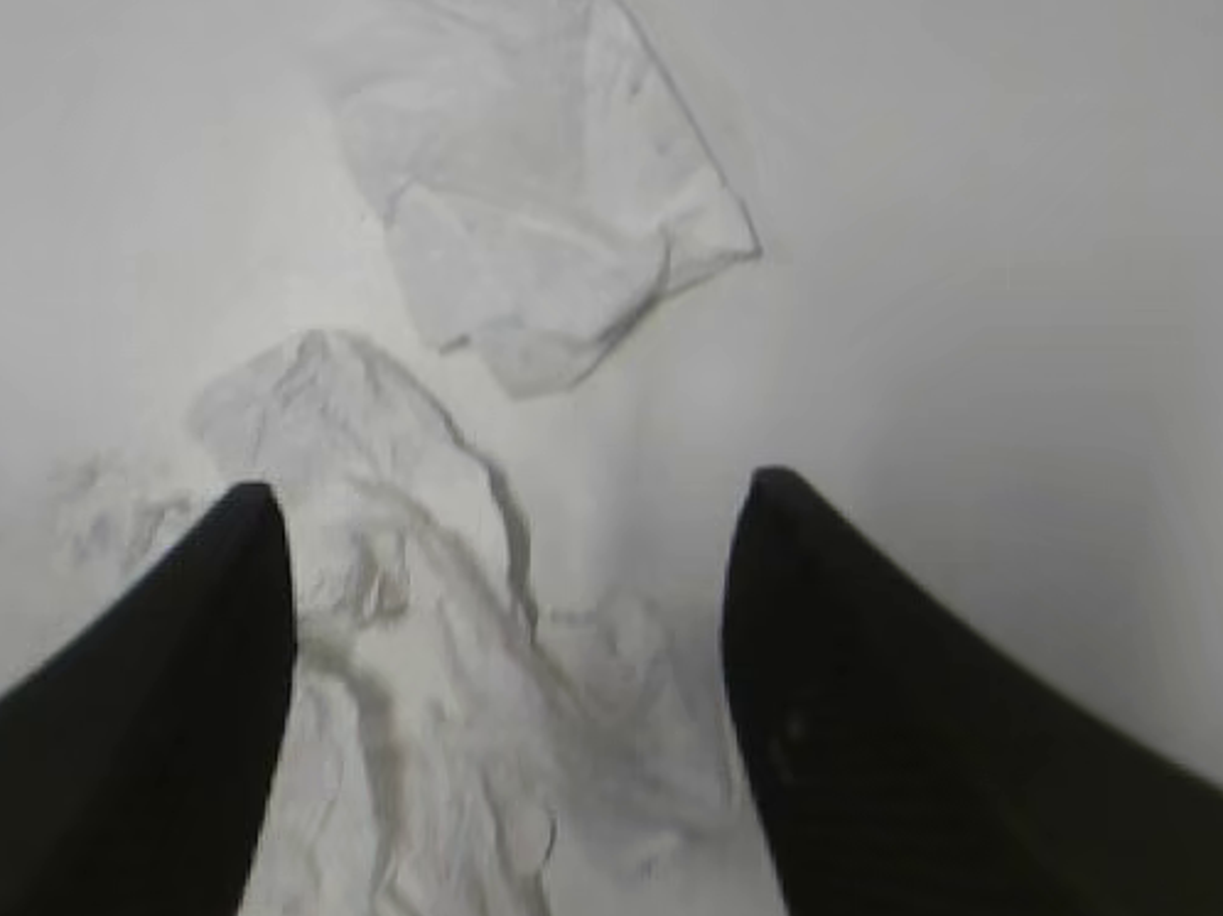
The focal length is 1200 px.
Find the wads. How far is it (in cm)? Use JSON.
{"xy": [497, 249], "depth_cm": 25.8}
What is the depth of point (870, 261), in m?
0.257
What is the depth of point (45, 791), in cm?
7.0
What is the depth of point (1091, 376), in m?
0.251
